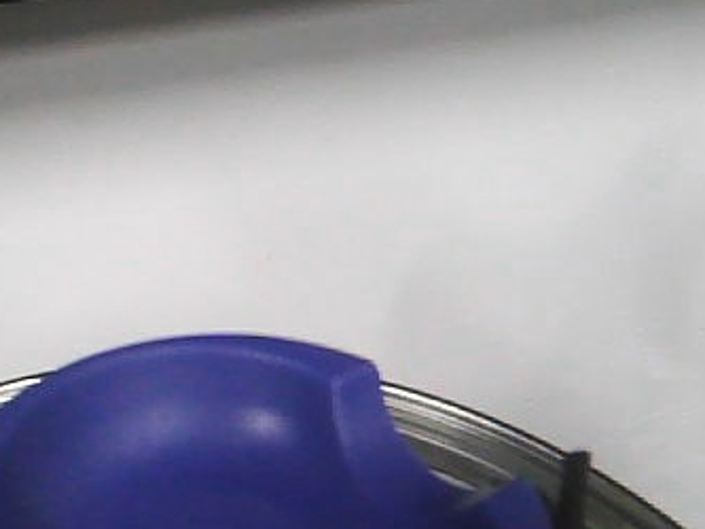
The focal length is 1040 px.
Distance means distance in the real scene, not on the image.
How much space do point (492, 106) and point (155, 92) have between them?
4.96 inches

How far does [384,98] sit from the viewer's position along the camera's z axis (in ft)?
1.234

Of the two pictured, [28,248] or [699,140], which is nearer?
[28,248]

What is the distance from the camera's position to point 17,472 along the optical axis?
97 mm

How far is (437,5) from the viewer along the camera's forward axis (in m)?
0.368

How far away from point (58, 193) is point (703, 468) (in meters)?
0.328

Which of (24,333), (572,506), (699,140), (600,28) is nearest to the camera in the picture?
(572,506)

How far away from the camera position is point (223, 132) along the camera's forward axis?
1.186ft

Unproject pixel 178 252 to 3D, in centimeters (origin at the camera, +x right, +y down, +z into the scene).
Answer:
(-6.3, -0.4, 37.5)

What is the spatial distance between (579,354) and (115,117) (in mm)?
225

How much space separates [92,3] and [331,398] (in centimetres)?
25.5

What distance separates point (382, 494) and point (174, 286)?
28.5 centimetres

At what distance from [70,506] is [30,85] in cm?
26.0

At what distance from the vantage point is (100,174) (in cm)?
35.3

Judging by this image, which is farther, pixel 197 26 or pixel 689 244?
pixel 689 244

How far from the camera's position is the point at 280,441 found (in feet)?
0.356

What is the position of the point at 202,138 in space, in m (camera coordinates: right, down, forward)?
(-0.053, -0.044, 0.360)

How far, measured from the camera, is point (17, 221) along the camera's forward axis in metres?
0.350

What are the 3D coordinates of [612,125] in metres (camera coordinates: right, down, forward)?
(0.099, -0.053, 0.411)

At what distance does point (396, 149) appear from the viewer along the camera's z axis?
1.268 ft

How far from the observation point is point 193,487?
104 mm

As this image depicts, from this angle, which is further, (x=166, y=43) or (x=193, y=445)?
(x=166, y=43)

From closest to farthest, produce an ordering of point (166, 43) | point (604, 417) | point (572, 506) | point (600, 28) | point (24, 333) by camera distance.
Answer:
point (572, 506) → point (166, 43) → point (24, 333) → point (600, 28) → point (604, 417)
